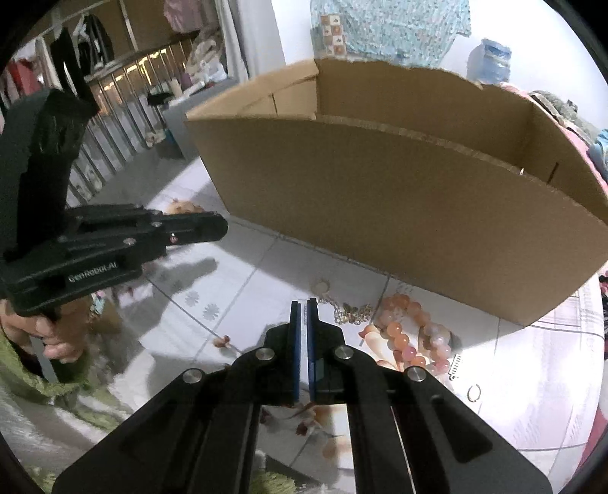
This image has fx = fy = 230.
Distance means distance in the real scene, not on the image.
Pixel (171, 131) lies at a distance from pixel (456, 400) of about one hundred sixty-seven centimetres.
The distance between the lens and pixel (357, 334) is fifteen centimetres.
The distance from pixel (354, 174) to pixel (262, 99) is fifteen centimetres.
